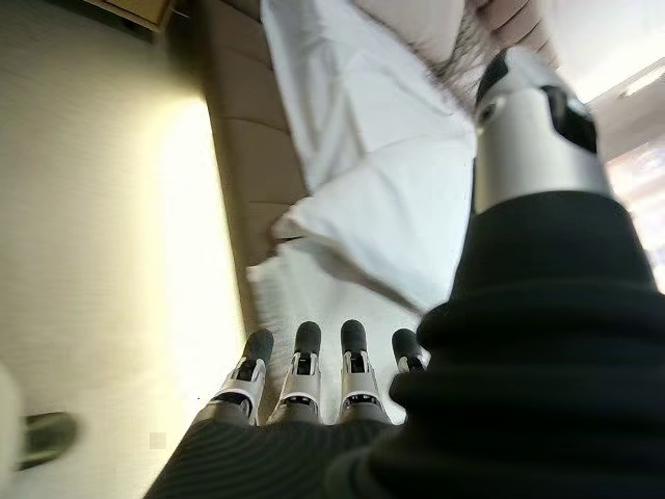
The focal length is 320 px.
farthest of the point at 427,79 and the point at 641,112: the point at 641,112
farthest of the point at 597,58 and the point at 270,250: the point at 597,58
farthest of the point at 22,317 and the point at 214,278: the point at 214,278
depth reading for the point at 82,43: 74.4 cm
